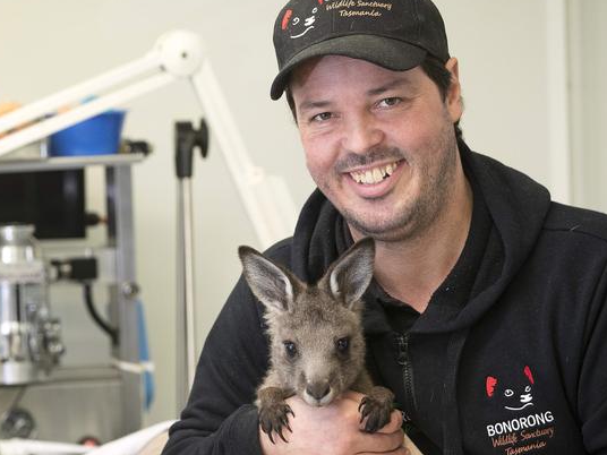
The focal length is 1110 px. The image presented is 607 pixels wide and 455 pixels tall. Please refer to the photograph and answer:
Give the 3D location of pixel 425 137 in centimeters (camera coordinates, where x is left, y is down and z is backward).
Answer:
(-18, -13, -162)

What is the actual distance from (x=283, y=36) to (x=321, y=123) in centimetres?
14

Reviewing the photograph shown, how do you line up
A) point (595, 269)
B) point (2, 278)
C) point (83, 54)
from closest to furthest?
point (595, 269)
point (2, 278)
point (83, 54)

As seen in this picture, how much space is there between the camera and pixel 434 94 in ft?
5.46

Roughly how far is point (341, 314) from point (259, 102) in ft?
8.66

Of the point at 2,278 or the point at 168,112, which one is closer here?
the point at 2,278

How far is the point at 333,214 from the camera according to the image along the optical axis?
180 cm

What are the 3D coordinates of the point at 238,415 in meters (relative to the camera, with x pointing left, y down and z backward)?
(0.10, 0.28, -1.62)

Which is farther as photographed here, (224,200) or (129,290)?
(224,200)

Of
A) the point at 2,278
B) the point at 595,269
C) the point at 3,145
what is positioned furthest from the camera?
the point at 2,278

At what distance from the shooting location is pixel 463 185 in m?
1.72

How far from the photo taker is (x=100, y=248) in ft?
10.7

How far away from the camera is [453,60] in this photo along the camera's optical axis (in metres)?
1.75

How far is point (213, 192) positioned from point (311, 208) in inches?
94.3

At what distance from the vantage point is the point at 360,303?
5.55 feet

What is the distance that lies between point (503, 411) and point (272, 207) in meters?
1.16

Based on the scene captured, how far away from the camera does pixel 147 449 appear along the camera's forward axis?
259cm

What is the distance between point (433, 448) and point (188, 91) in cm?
275

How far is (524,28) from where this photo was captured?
439 centimetres

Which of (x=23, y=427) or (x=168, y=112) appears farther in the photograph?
(x=168, y=112)

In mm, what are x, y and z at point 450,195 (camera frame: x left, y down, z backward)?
(-221, -49, -1677)

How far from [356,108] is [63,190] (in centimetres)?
203

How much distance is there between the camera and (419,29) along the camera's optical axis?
5.26 ft
